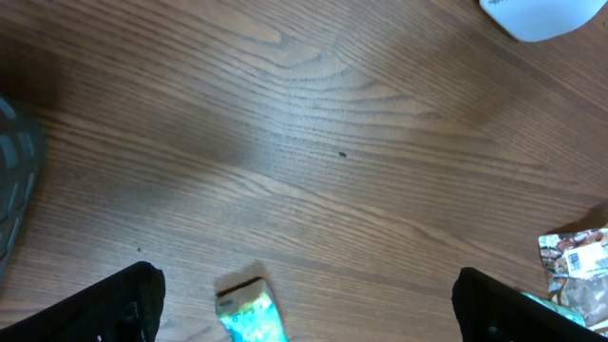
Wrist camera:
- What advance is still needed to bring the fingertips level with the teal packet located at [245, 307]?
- 0.126 metres.
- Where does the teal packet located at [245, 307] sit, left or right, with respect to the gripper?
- Left.
